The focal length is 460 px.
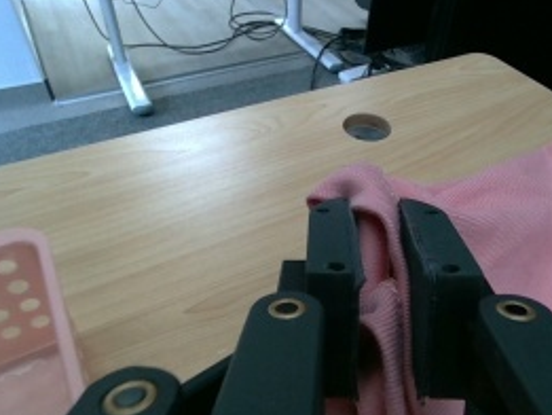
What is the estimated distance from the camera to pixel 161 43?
199.6 centimetres

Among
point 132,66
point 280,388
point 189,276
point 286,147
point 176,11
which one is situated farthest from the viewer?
point 176,11

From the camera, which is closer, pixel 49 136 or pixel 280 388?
pixel 280 388

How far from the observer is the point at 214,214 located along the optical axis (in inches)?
14.57

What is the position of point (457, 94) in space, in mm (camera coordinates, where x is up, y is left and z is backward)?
(130, -208, -504)

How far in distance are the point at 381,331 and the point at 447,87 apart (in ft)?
1.616

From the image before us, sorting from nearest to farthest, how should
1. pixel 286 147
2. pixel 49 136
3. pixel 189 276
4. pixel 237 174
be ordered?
pixel 189 276, pixel 237 174, pixel 286 147, pixel 49 136

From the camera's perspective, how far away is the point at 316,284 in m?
0.078

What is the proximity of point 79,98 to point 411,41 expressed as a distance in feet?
3.814

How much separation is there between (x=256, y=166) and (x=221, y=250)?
0.102 metres

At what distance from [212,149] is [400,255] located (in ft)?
1.159

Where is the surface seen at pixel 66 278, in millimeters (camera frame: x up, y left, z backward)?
(-48, 140, -329)

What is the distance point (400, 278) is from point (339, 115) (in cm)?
39.9

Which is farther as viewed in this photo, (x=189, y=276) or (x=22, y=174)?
(x=22, y=174)

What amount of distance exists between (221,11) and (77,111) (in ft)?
3.113

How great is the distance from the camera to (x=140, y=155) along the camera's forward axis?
0.427m

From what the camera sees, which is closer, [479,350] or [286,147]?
[479,350]

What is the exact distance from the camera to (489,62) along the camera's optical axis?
22.04 inches

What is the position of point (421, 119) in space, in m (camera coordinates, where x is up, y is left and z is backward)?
(0.093, -0.154, -0.469)

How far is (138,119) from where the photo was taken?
160.4 cm

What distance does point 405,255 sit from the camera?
0.094 meters

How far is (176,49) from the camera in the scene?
1959mm

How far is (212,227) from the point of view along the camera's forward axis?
1.186ft
